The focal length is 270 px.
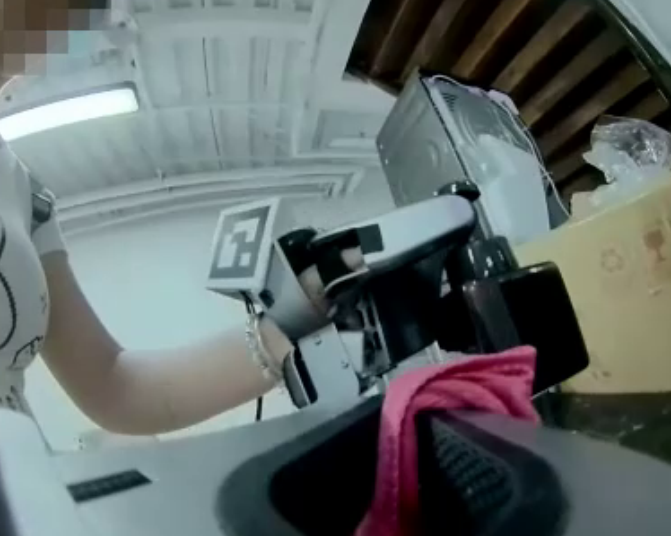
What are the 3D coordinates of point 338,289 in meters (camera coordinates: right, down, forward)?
(0.001, 0.014, 0.174)

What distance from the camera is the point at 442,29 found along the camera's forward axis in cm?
119.0

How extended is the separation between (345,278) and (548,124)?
7.123 ft

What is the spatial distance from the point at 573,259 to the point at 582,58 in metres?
1.746

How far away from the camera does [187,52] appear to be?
1415 millimetres

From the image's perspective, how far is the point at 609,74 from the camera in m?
0.894

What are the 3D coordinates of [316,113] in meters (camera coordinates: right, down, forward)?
(-0.175, -1.120, 1.867)

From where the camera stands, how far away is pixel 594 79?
972mm

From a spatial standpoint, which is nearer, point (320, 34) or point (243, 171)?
point (320, 34)

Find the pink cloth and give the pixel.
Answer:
(399,441)

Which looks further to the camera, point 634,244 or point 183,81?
point 183,81

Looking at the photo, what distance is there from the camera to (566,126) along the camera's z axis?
129.8cm

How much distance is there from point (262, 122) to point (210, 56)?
72.2cm

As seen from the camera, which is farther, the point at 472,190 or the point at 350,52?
the point at 350,52

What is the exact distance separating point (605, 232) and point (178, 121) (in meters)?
2.550

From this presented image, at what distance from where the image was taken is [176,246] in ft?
7.822

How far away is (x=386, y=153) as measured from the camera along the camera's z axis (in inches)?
49.36

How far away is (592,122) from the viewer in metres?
1.150
